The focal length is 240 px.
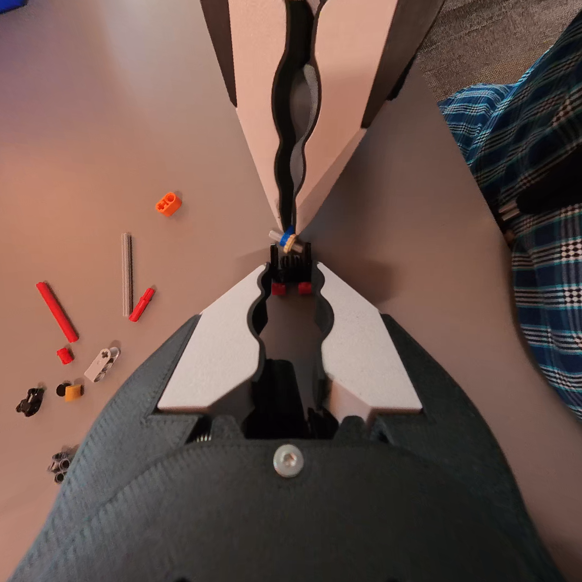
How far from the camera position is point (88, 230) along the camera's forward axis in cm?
16.9

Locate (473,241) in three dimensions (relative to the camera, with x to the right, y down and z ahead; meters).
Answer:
(0.110, -0.030, 0.147)

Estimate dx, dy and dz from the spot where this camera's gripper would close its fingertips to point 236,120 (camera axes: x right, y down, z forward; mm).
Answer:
(-37, -102, 16)

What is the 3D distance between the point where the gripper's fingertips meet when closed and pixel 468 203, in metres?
0.115

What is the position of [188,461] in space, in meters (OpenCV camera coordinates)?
(-0.021, 0.034, 0.049)

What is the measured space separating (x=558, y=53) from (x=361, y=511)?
0.220 metres

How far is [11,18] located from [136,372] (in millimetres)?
316

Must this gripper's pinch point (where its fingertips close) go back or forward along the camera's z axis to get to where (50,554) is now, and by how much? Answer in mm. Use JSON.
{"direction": "back", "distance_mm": 111}

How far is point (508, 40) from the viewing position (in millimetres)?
933

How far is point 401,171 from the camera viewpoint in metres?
0.155

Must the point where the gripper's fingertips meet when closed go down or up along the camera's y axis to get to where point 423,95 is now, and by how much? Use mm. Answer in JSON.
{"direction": "up", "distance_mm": 111}

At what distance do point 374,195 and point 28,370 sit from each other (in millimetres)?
254

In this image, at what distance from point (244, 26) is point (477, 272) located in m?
0.166

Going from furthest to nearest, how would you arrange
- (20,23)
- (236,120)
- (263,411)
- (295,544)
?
(20,23)
(236,120)
(263,411)
(295,544)

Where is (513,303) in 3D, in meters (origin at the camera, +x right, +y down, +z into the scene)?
(0.130, 0.007, 0.142)

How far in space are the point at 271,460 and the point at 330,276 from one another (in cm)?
8.3

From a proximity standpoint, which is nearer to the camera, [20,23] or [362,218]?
[362,218]

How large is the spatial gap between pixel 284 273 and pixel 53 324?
0.525ft

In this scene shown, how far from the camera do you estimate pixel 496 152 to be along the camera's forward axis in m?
0.150

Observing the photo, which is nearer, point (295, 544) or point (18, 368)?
point (295, 544)

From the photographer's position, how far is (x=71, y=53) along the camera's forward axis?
0.183 m

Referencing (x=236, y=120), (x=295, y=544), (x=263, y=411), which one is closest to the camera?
(x=295, y=544)

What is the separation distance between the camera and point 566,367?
0.117m

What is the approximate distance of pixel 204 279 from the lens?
159 mm

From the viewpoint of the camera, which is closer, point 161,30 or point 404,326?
point 404,326

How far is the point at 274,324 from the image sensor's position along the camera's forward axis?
15.3 cm

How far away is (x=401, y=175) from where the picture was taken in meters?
0.155
